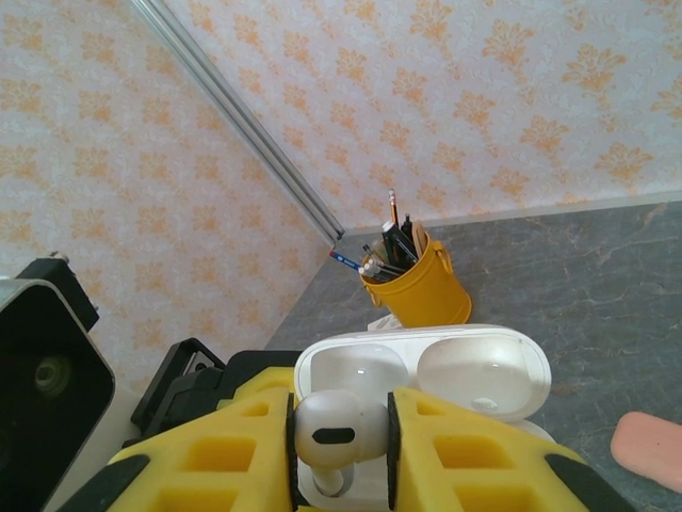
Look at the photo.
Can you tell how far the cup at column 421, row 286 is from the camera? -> About 46.8cm from the camera.
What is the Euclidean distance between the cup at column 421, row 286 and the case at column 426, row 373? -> Best guess: 37.6cm.
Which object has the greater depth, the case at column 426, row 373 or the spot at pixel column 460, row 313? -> I'd go with the spot at pixel column 460, row 313.
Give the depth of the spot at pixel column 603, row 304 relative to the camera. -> Depth: 41.9cm.
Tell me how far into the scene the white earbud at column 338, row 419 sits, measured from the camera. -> It's about 8.1cm away.
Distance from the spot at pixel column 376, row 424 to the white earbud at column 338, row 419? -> I'd say 0.8cm.
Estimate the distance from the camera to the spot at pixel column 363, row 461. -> It's 8.4cm away.
